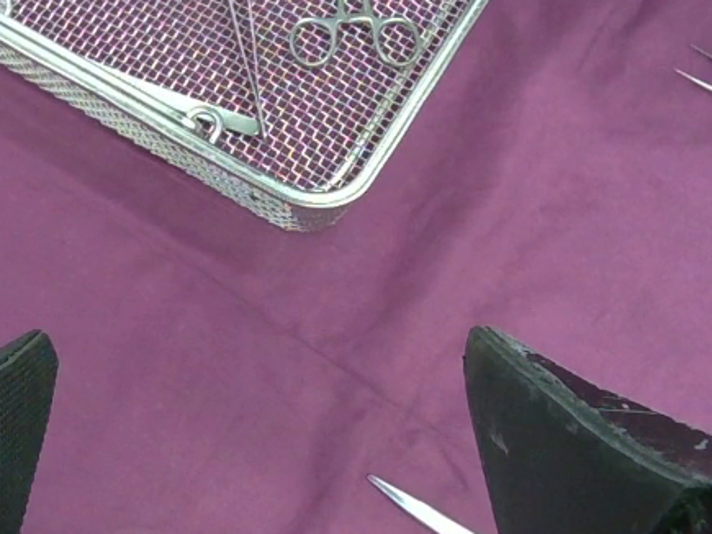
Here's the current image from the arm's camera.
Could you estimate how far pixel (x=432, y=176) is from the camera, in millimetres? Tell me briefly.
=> The estimated depth of pixel (x=432, y=176) from the camera is 362 millimeters.
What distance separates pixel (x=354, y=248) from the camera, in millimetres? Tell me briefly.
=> From the lens, pixel (x=354, y=248) is about 349 millimeters away.
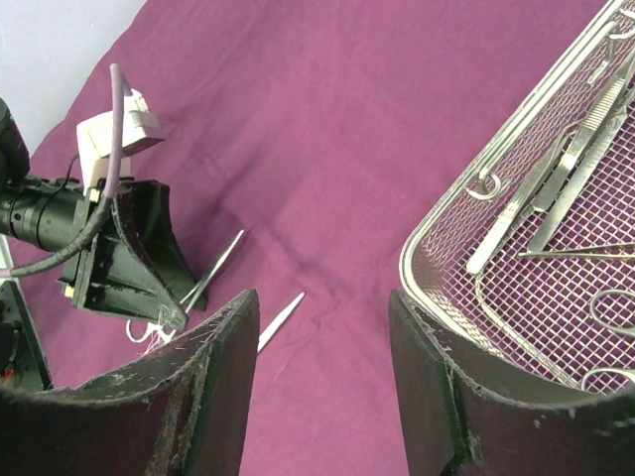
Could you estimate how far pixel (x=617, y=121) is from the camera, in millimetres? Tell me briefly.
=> The estimated depth of pixel (x=617, y=121) from the camera is 259 millimeters.
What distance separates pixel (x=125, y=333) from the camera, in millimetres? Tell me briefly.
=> From the lens, pixel (x=125, y=333) is about 446 millimeters away.
